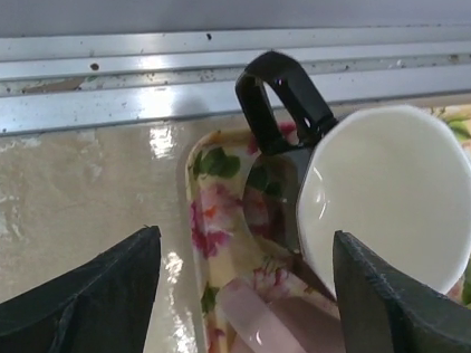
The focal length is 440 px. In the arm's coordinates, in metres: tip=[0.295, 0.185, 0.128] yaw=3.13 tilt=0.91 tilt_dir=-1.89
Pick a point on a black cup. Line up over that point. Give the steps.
Black cup: pixel (299, 97)
Going straight down, the gripper lands at: (181, 214)
Gap right in the picture: about 0.024 m
Gap up in the picture: about 0.052 m
Picture right, in the arm's axes = (cos(yaw), sin(yaw)) = (cos(3.13), sin(3.13)) = (-1.000, 0.012)
Picture up, in the arm's axes = (-sin(yaw), cos(yaw)) = (-0.012, -1.000)
Move = gap right * picture right + gap up * picture up = 0.024 * (-1.000, 0.012) + 0.052 * (-0.012, -1.000) = (-0.025, -0.052) m
Target = tip + move = (0.295, 0.185) + (-0.025, -0.052) = (0.270, 0.133) m
Distance to move = sqrt((-0.025)^2 + (-0.052)^2) = 0.058 m
Lined up before the move (within 0.02 m)? 0.058 >= 0.02, so no
